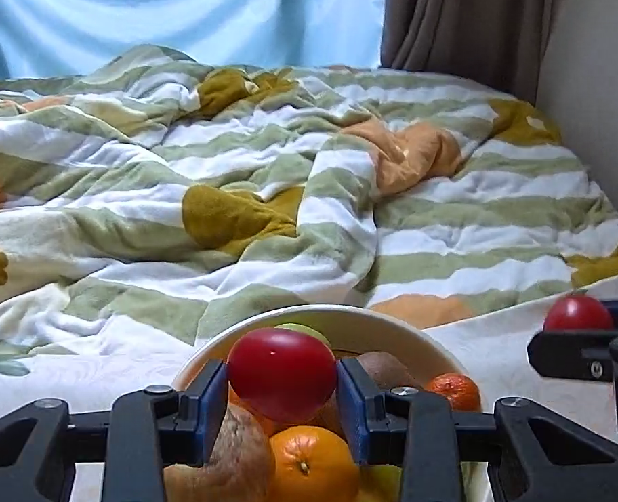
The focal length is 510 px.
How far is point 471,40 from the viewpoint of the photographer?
4.130ft

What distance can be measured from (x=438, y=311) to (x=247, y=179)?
1.326 ft

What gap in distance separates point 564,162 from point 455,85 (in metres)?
0.376

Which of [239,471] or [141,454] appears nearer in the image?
[141,454]

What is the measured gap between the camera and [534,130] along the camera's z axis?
98.6cm

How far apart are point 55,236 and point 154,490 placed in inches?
26.11

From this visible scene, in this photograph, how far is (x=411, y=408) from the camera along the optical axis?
10.1cm

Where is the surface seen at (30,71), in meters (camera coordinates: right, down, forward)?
(-0.810, -0.533, 1.256)

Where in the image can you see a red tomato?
(281, 375)

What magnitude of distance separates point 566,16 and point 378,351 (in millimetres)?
1140

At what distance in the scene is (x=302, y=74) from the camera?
109.3 centimetres

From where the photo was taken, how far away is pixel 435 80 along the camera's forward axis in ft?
3.838

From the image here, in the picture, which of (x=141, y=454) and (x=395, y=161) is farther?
(x=395, y=161)

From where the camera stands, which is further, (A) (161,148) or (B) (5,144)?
(A) (161,148)

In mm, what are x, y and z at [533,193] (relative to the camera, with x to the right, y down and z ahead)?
(389, -100, 811)

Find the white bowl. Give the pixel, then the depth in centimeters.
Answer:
(408, 333), 32.2 centimeters

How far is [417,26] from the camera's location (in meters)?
1.225

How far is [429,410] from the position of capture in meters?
0.097

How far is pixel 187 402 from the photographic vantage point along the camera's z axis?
110 mm
